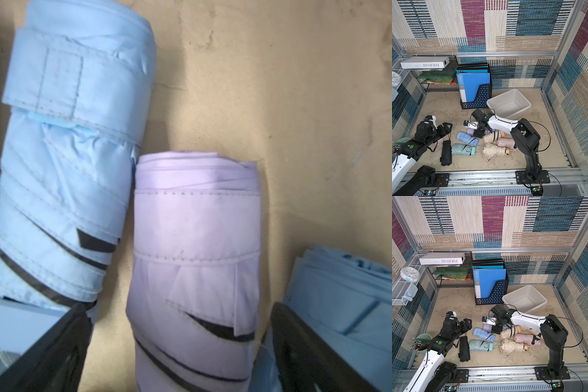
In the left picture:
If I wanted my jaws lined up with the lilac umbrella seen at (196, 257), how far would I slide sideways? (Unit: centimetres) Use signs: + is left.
-0.6

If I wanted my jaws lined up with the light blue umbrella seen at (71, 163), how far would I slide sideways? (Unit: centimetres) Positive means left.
+4.8

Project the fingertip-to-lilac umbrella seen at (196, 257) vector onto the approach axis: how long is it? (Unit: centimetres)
1.1

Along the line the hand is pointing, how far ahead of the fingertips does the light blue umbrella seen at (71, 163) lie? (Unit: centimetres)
2.7

